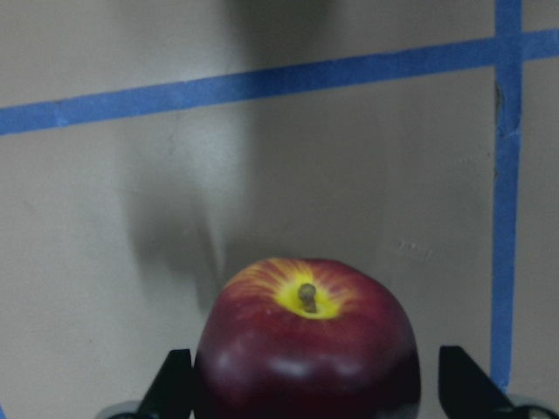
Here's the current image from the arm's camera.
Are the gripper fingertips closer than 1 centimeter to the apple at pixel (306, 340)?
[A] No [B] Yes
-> [A]
